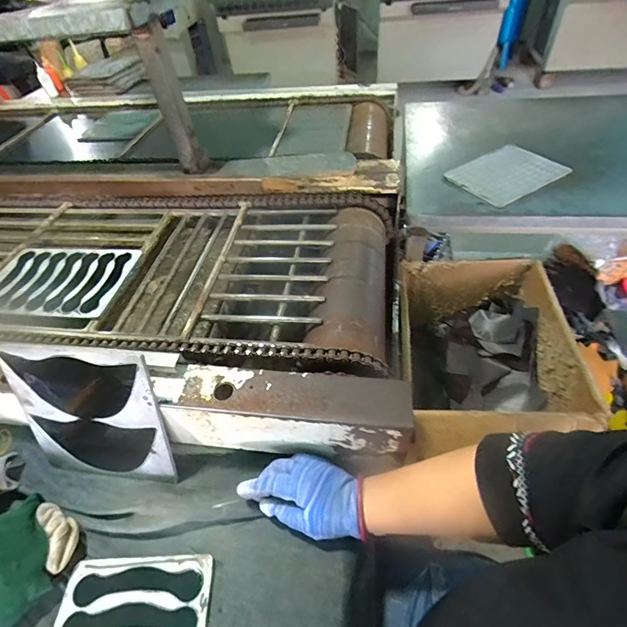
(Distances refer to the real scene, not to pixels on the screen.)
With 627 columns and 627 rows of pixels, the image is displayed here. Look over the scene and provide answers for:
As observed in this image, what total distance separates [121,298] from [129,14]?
447 millimetres

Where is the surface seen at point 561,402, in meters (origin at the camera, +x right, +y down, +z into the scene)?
(0.442, 0.158, 0.654)

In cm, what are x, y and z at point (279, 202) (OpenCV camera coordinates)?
(-7.0, -22.5, 74.5)

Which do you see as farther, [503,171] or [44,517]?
[503,171]

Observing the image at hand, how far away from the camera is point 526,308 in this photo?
80.4 centimetres

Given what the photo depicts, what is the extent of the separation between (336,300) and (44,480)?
0.479 meters

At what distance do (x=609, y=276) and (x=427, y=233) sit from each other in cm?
77.0

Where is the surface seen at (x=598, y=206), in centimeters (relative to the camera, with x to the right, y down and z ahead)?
(53.9, -20.2, 69.5)

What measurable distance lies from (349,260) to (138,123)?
0.899 meters

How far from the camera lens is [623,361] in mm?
929

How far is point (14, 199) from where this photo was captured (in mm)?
854

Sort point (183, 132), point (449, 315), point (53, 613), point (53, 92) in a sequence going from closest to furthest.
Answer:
point (53, 613)
point (183, 132)
point (449, 315)
point (53, 92)

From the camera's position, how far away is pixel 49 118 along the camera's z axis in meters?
1.241

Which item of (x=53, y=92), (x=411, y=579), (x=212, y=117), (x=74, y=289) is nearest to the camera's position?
(x=411, y=579)

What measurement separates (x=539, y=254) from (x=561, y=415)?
0.994 m

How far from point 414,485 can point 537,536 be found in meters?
0.114

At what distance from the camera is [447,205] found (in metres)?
0.754

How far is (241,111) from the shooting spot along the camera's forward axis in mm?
1119

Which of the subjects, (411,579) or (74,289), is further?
(74,289)

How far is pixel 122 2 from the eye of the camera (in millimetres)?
572

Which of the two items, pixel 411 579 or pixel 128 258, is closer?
pixel 411 579

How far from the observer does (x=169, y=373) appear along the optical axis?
465 mm

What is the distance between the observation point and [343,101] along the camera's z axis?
1145 millimetres
